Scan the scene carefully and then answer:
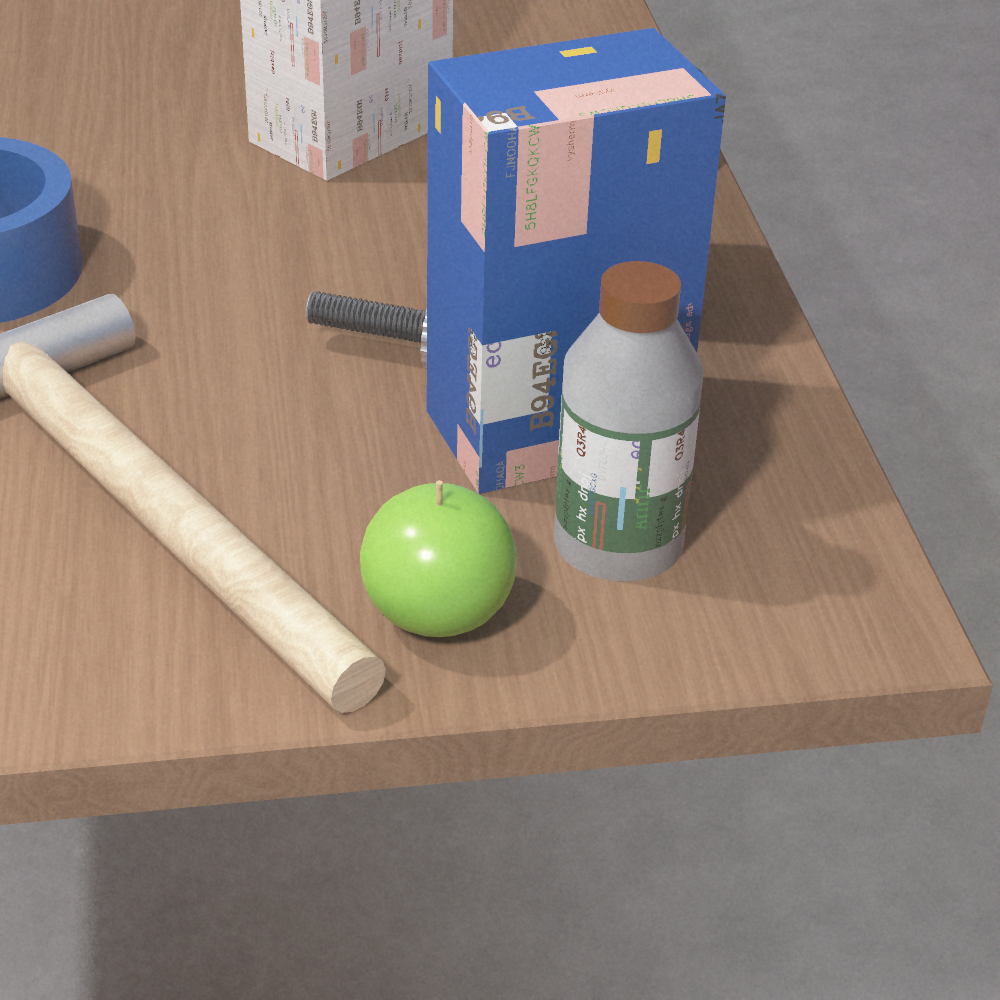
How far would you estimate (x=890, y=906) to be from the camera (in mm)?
1472

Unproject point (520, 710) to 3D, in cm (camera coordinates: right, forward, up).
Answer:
(0.8, 70.1, -7.9)

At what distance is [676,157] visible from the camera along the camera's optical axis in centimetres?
73.4

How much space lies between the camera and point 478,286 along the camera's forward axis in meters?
0.742

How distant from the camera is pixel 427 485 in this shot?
722 mm

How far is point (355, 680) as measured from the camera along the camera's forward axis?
68.8cm

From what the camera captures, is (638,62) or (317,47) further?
(317,47)

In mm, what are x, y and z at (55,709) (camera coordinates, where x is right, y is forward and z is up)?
(-165, 695, -78)

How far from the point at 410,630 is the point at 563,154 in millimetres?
190

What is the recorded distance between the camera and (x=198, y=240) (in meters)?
0.959

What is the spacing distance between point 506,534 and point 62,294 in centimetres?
31.5

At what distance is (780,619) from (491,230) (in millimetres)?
191

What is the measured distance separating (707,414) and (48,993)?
0.795 metres

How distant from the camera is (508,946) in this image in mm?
1432

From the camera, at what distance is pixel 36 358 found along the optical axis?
0.828 metres

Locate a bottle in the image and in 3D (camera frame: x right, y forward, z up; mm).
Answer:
(628, 430), at (49, 713, 26)

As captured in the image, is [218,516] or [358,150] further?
[358,150]

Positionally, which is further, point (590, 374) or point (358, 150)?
point (358, 150)
